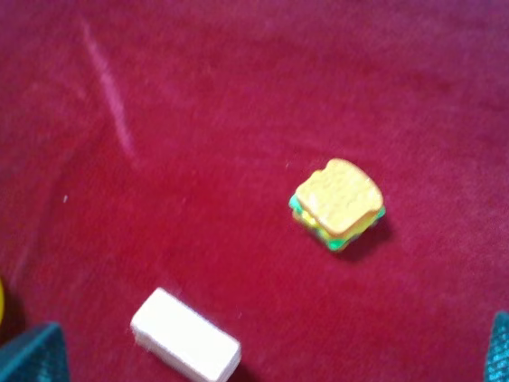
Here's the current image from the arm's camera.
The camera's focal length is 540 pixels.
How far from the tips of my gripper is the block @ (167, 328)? roughly 222 mm
